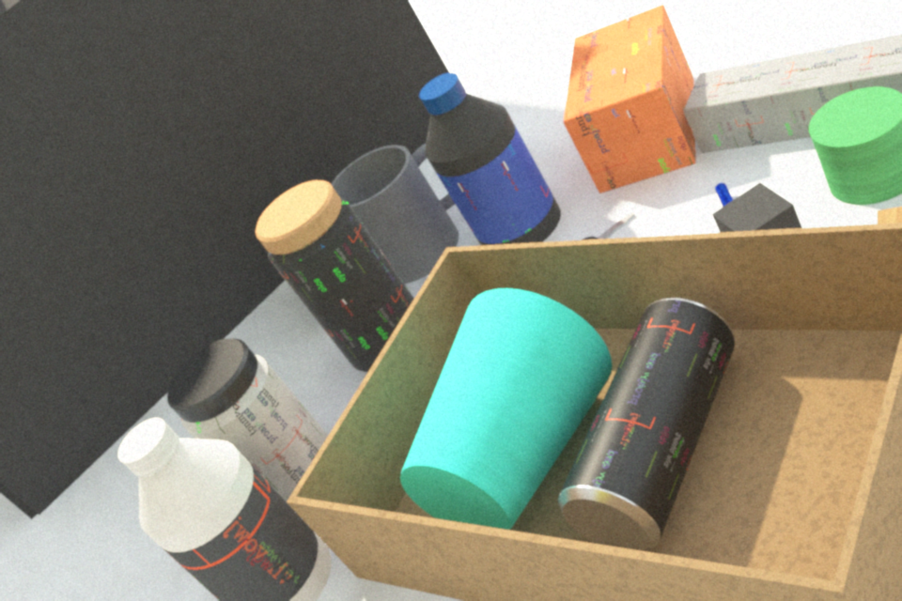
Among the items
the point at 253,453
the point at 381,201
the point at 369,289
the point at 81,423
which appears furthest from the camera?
the point at 81,423

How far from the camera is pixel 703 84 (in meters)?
0.745

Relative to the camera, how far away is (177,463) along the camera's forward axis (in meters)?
0.566

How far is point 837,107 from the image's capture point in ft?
2.108

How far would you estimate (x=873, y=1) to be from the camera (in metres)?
0.791

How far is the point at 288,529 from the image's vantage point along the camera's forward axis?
60.6 centimetres

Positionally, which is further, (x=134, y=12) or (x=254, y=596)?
(x=134, y=12)

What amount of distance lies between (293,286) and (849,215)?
1.167ft

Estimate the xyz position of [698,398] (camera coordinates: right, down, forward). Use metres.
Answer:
(0.127, 0.050, 0.541)

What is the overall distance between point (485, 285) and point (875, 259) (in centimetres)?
25.0

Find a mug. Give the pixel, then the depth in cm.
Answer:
[399, 208], 78.0 cm

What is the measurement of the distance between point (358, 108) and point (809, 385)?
1.641 ft

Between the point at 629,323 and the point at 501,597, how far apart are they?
0.196m

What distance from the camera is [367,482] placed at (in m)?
0.619

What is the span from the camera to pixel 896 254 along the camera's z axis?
1.694ft

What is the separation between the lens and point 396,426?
639 millimetres

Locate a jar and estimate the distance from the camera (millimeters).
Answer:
(334,269), 691 millimeters

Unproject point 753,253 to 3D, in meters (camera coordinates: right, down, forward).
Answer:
(0.160, -0.025, 0.559)

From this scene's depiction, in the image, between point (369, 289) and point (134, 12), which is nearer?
point (369, 289)
